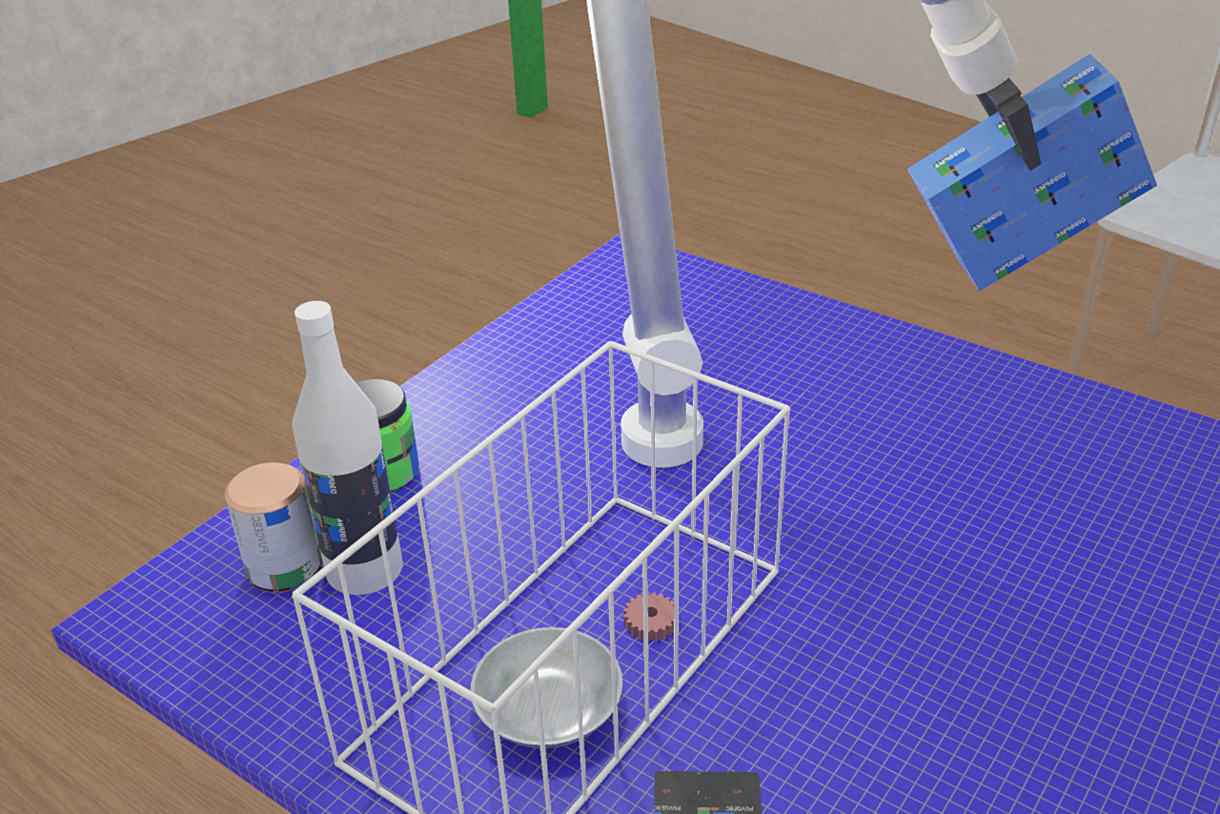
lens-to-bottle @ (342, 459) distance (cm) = 110
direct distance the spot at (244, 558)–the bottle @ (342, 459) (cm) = 17
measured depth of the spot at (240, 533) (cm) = 116
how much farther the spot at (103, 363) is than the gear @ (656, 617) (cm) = 181
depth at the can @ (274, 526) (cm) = 115
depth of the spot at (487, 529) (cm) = 127
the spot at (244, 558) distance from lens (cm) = 118
